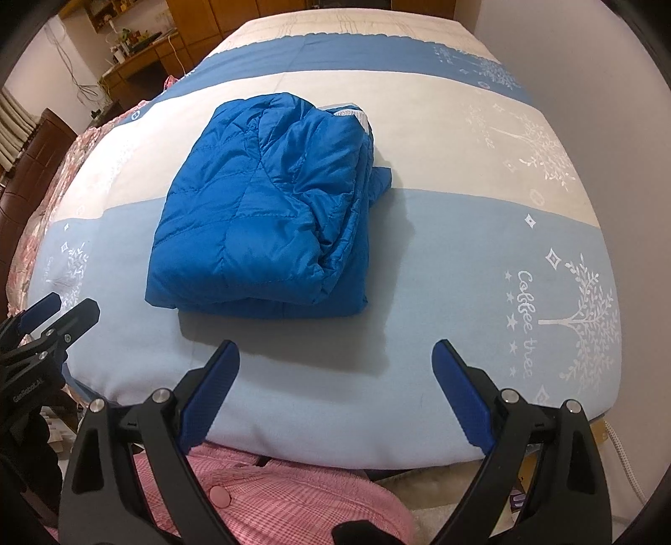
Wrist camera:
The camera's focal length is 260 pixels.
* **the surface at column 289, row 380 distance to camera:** 25.9 cm
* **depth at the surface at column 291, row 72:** 45.8 cm
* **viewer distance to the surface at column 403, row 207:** 32.4 cm
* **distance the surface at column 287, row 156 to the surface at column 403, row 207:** 16.6 cm
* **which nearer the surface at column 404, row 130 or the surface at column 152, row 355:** The surface at column 152, row 355
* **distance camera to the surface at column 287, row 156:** 23.3 cm
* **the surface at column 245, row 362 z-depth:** 26.6 cm
